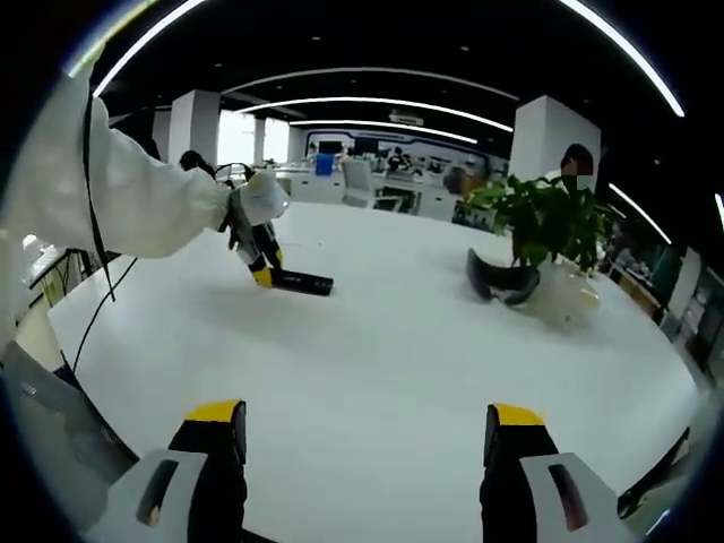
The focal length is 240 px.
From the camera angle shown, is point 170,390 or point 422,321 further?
point 422,321

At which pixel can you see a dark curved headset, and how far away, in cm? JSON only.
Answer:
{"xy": [503, 283], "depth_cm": 44.3}

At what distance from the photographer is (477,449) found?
187 mm

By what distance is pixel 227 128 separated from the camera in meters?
3.14

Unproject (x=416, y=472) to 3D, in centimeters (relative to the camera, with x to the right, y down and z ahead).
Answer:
(5.0, 16.8, 17.0)

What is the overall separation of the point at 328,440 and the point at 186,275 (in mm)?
460

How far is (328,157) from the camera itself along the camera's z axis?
276.6 centimetres

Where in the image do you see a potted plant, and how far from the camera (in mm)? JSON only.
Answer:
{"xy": [543, 226], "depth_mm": 357}

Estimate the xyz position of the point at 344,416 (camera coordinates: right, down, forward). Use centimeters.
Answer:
(-1.9, 13.0, 22.0)

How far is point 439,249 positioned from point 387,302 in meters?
0.37

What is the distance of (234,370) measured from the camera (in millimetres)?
248

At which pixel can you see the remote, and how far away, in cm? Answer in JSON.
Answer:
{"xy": [300, 282], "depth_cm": 41.3}

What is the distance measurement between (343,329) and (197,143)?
3.96 meters

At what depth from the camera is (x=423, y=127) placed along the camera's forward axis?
402.6 cm

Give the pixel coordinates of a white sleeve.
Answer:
(102,204)

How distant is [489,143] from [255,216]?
5239 mm

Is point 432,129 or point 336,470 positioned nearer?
point 336,470

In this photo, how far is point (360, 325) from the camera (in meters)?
0.35

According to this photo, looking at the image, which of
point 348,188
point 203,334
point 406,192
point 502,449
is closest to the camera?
point 502,449

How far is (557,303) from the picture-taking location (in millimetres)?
371

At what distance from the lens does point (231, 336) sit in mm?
297
